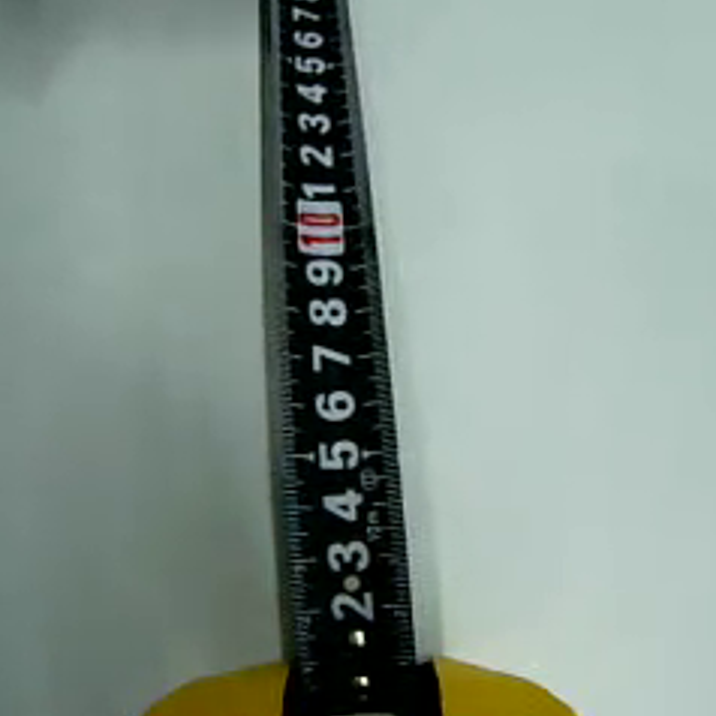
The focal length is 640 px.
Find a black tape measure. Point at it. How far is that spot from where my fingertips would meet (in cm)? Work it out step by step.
Where the fingertips would meet: pixel (380, 637), depth ≈ 12.5 cm
Black tape measure: pixel (338, 470), depth ≈ 11.7 cm
Forward = object depth - fingertip depth = 11.7 - 12.5 = -0.8 cm
Right of the fingertips ≈ -0.8 cm
Down from the fingertips ≈ -3.9 cm
Distance = √(forward² + right² + down²) = √((-0.8)² + (-0.8)² + (-3.9)²) = 4.1 cm
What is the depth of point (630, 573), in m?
0.129
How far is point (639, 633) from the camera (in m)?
0.125
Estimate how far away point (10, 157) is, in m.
0.162
